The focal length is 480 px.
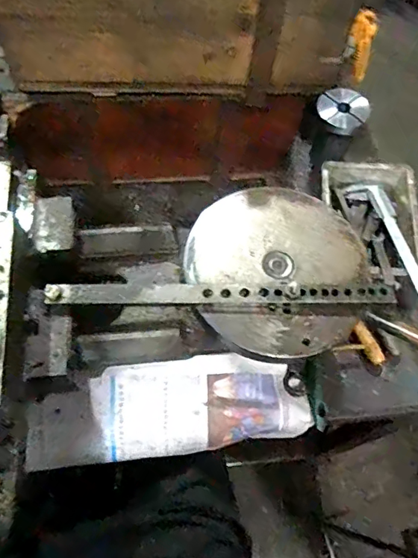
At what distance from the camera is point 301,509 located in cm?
112.1

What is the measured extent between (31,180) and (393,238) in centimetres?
45.5

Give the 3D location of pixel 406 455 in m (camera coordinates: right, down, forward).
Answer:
(0.485, 0.432, 1.182)

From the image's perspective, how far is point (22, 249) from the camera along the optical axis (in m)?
0.461

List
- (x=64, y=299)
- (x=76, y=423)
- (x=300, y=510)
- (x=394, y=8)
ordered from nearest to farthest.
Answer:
(x=64, y=299), (x=76, y=423), (x=300, y=510), (x=394, y=8)

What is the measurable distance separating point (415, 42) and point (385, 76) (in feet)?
0.643

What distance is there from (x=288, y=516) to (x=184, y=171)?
859 mm

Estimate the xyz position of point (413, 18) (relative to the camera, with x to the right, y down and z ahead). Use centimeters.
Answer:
(93.7, -119.4, 222.0)

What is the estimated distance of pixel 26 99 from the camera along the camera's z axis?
55.3 centimetres

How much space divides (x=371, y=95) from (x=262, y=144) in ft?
6.301

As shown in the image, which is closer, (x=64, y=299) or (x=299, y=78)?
(x=64, y=299)

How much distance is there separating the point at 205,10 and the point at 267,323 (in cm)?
31.3

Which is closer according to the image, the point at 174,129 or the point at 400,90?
the point at 174,129

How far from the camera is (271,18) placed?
47.4cm

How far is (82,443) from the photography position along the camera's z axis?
542mm

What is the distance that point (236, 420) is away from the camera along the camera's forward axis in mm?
550

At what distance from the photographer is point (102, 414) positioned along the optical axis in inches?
21.24

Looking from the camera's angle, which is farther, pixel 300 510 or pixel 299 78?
pixel 300 510

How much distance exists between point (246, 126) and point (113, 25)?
197mm

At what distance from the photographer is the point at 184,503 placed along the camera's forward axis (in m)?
0.534

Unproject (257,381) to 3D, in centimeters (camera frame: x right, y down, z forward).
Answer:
(5.6, 12.0, 56.2)

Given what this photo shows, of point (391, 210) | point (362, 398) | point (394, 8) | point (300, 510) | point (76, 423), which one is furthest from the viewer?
point (394, 8)

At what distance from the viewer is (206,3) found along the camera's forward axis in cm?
47.0
